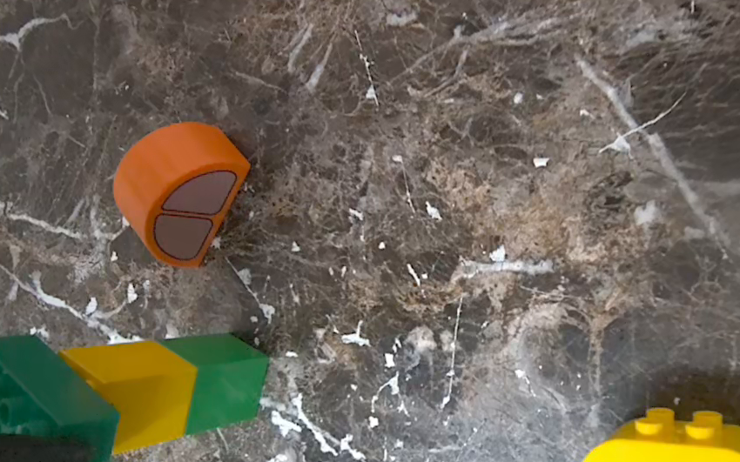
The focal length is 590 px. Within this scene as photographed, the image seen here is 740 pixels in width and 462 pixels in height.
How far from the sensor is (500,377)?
229mm

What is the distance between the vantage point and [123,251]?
0.390 m

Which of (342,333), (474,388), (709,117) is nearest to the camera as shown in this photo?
(709,117)

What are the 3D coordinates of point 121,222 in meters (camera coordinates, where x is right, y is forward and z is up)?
(-0.135, 0.392, 0.002)

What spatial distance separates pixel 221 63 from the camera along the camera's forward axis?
34.3 centimetres

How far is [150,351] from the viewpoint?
0.286 meters

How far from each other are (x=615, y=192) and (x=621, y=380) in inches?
2.56

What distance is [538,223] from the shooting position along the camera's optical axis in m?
0.222

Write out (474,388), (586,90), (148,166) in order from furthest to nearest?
(148,166) → (474,388) → (586,90)

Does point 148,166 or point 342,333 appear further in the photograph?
point 148,166

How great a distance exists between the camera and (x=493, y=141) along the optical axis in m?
0.238

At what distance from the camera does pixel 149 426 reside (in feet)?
0.902

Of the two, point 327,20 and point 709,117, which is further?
point 327,20

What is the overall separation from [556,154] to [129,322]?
0.274 meters

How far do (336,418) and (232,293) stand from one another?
3.45 inches

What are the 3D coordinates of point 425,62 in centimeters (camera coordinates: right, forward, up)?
(2.6, 26.1, 6.6)

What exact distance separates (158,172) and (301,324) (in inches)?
3.57

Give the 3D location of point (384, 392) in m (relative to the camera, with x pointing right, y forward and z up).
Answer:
(0.008, 0.266, -0.068)

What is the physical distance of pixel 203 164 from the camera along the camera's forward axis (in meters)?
0.310

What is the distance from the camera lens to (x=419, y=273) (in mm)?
257

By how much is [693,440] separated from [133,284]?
32.1 centimetres

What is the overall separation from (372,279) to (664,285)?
13.1 cm

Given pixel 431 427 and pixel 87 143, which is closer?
pixel 431 427
